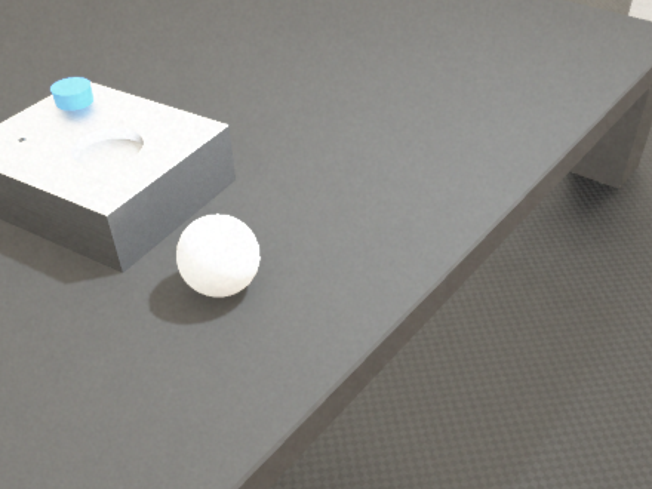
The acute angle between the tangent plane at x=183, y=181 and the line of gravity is 0 degrees.
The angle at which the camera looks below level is 39 degrees.
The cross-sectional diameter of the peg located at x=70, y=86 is 30 mm.
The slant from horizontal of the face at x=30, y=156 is 0 degrees.
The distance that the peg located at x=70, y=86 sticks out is 12 mm.
